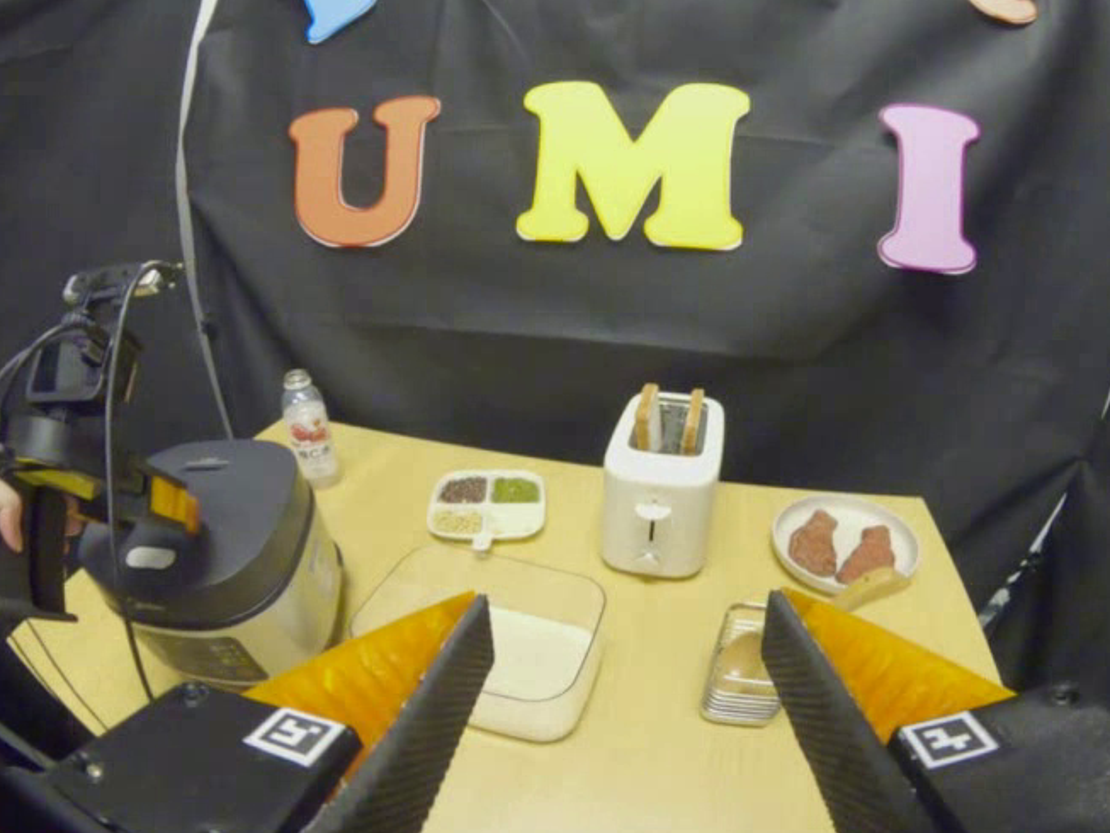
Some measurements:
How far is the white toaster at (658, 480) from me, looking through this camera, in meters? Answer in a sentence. From where the picture was taken, the white toaster at (658, 480) is about 0.558 meters away.
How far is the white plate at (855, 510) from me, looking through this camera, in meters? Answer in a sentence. From where the picture was taken, the white plate at (855, 510) is about 0.710 meters away.
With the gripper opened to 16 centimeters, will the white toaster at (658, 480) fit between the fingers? Yes
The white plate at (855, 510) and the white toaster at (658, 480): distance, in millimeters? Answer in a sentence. The actual distance between the white plate at (855, 510) and the white toaster at (658, 480) is close to 340 millimeters.
